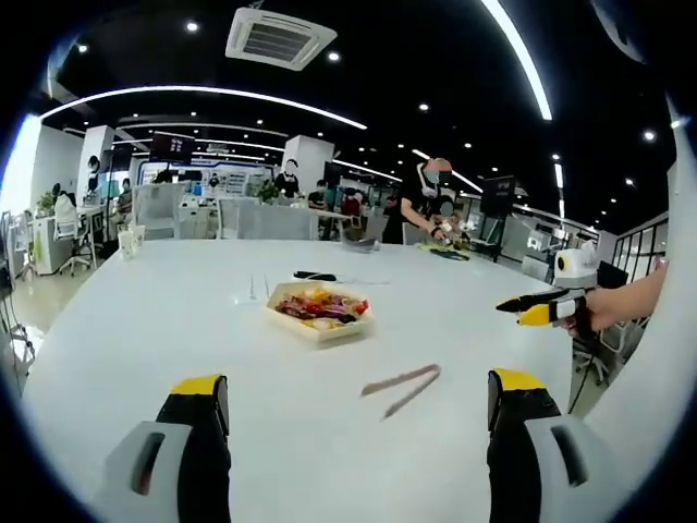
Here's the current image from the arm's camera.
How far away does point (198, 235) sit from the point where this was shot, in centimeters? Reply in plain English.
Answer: Point (198, 235) is at a depth of 208.2 cm.
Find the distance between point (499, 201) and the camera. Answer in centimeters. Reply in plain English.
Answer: The estimated depth of point (499, 201) from the camera is 171.3 cm.
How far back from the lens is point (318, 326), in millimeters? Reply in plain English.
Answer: Relative to the camera, point (318, 326) sits at a depth of 366 mm.
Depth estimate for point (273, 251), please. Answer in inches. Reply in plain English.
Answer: From the viewpoint of this photo, point (273, 251) is 33.9 in away.
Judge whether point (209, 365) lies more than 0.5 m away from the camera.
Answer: no
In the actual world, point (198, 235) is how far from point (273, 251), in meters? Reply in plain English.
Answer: The real-world distance between point (198, 235) and point (273, 251) is approximately 1.860 m.
